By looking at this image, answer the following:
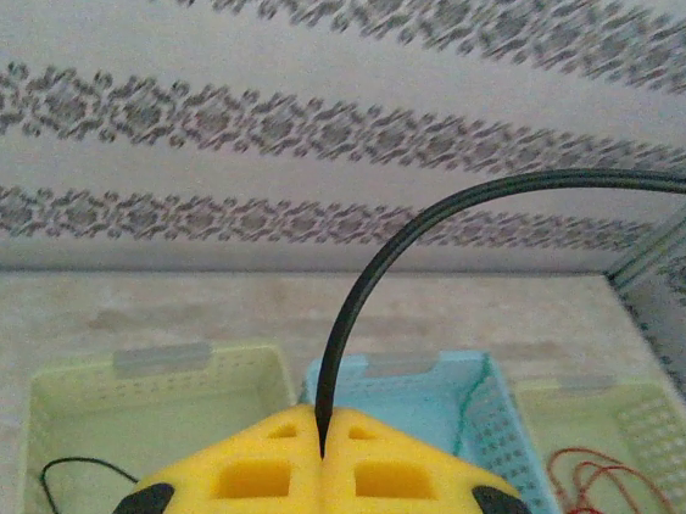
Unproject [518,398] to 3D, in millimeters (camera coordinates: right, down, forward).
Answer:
(180, 146, 499)

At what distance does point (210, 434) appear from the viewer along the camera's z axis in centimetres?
45.2

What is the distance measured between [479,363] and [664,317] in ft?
1.489

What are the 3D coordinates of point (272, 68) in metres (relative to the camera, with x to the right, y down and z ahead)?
(-0.060, -0.158, 0.401)

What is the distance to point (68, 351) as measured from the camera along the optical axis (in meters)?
0.458

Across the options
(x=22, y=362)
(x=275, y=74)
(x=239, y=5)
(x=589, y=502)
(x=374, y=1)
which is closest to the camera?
(x=239, y=5)

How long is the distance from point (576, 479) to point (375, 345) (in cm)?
26.9

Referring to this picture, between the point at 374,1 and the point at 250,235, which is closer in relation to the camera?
the point at 374,1

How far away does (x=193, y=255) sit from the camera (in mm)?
565

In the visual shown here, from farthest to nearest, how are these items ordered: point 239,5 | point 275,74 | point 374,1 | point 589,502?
point 589,502 > point 275,74 > point 374,1 > point 239,5

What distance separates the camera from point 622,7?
1.421 feet

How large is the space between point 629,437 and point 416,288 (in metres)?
0.312

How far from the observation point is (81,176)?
0.439m

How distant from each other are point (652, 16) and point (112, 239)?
1.884 feet

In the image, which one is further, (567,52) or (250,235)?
(250,235)

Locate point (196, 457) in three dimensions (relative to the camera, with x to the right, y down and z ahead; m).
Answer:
(-0.022, 0.030, 0.070)

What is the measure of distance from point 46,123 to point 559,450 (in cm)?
63.0

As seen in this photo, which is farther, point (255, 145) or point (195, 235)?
point (195, 235)

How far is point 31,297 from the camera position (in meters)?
0.479

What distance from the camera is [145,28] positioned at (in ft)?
1.146

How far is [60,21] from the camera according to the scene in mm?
330

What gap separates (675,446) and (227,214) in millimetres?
560

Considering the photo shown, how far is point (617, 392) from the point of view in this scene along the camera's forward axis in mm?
566
